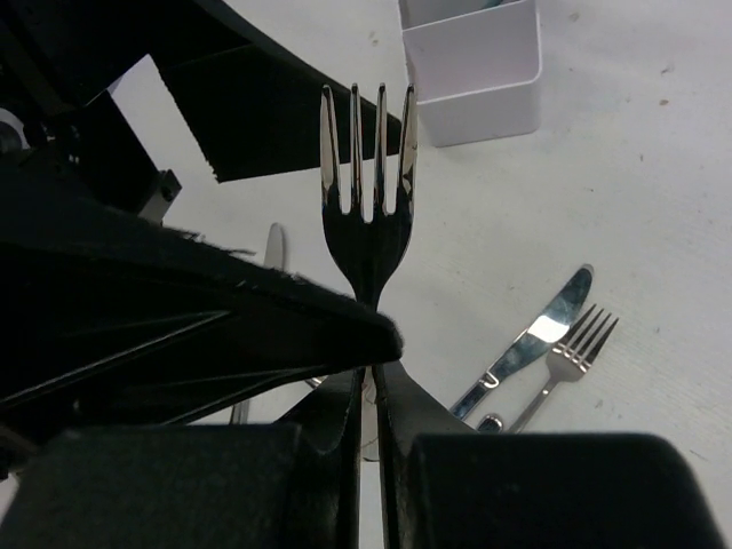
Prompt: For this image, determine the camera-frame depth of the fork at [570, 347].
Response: 32.5 cm from the camera.

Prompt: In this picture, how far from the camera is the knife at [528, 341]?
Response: The knife at [528, 341] sits about 33.6 cm away.

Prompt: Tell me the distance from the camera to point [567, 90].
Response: Roughly 36.7 cm from the viewpoint.

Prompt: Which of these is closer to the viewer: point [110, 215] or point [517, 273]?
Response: Point [110, 215] is in front.

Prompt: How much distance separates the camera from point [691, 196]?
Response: It's roughly 32.0 cm from the lens.

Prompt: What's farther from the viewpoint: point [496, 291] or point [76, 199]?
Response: My answer is point [496, 291].

